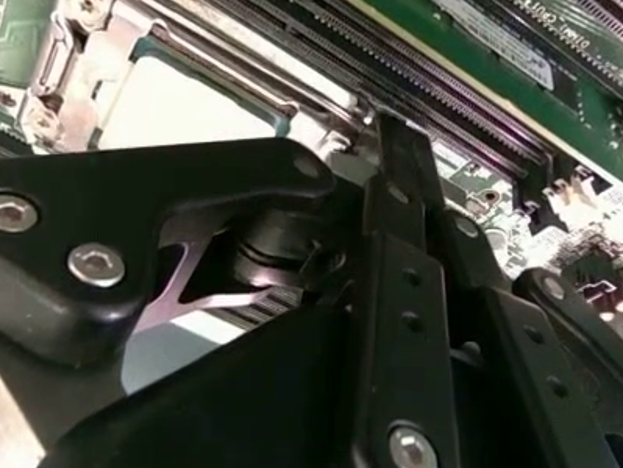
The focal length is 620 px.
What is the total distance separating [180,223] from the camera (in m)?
0.092

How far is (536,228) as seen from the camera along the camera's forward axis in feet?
0.495

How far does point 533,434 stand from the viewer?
0.073m

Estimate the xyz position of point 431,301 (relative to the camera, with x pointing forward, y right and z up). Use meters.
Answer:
(0.087, 0.017, -0.009)

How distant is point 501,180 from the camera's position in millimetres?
166

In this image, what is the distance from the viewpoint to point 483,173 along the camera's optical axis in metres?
0.166

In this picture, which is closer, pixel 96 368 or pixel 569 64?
pixel 96 368

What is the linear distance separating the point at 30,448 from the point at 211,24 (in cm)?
10.4

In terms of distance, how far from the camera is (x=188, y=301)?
0.339ft

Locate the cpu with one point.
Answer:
(186, 105)

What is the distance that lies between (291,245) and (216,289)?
0.050ft

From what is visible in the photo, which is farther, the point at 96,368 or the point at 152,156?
the point at 152,156

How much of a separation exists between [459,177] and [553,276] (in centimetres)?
5.5

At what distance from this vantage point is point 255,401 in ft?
0.230

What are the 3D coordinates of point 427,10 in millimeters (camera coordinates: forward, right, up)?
(107, 21, 40)

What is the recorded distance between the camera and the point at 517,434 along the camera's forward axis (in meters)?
0.076

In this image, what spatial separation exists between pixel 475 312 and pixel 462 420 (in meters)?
0.021

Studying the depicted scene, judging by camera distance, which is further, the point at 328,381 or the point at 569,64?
the point at 569,64
